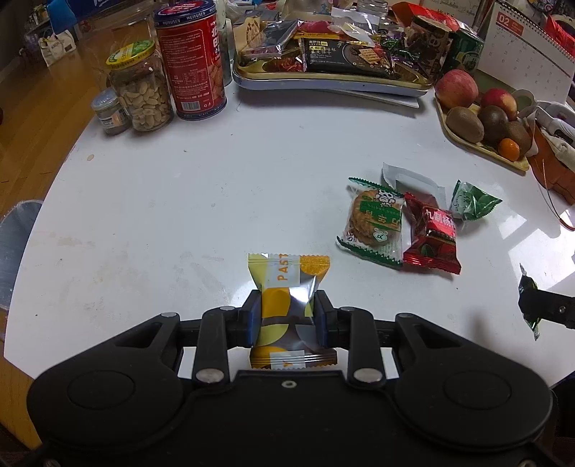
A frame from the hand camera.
1. Distance of the spot at pixel column 136, row 92 from the lens, in cm? Just the number.
25.2
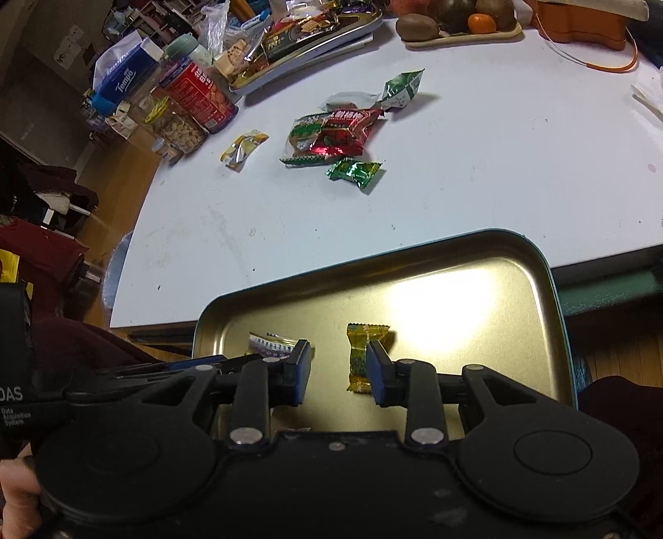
2. Distance of the spot at pixel column 591, row 192 from the lens, in cm? Just the number.
19.4
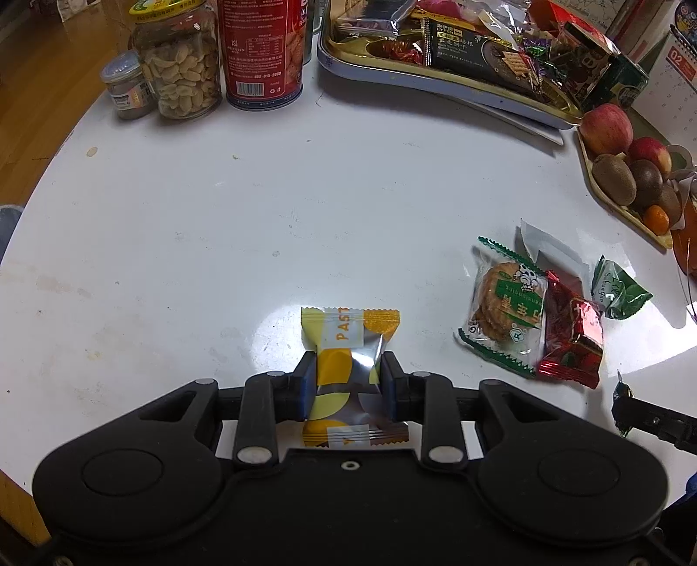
3. Distance of the spot at pixel column 512, row 400 from the lens, in cm? Just the number.
8.4
